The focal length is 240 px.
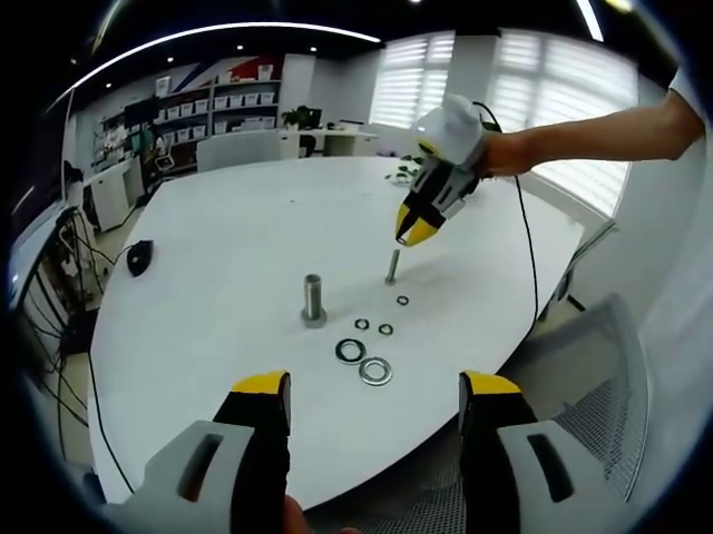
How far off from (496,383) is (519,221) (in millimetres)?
940

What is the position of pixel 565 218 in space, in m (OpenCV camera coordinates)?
(1.393, -0.378, 1.202)

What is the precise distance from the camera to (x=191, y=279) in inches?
12.16

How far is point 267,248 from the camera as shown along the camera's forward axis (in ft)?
1.338

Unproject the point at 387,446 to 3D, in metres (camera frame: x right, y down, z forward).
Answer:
(0.018, 0.166, 0.178)

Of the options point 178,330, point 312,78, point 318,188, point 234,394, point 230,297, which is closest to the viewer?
point 234,394

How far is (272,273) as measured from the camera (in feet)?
1.161

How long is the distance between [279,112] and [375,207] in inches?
164.66

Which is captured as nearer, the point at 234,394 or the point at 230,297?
the point at 234,394

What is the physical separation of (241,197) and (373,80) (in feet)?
13.342

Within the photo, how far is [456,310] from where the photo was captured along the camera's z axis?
1.126 ft

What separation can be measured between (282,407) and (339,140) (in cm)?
348.0

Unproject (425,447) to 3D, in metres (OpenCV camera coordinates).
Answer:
(0.059, 0.181, 0.188)

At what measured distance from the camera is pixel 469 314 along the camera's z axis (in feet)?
1.120

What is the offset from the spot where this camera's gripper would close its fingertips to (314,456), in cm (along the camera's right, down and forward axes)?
(-5.2, 10.9, 4.6)

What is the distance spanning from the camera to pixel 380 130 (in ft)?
11.099

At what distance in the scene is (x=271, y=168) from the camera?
0.891 meters

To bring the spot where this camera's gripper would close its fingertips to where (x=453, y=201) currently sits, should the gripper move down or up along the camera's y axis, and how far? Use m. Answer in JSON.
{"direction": "up", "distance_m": 0.144}

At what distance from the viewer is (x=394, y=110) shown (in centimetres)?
307.8

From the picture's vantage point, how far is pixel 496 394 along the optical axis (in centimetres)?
7.9

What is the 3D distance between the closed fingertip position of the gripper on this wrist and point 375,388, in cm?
13.2

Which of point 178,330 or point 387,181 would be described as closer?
point 178,330

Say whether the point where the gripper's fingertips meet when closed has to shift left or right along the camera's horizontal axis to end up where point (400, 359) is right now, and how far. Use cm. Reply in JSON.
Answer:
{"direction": "right", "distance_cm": 3.5}

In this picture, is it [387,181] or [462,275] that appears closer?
[462,275]

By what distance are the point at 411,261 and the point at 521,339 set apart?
9.60 inches

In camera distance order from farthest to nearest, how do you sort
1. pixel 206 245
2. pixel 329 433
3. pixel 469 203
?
pixel 469 203 > pixel 206 245 > pixel 329 433

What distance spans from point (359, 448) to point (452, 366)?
15.1 centimetres
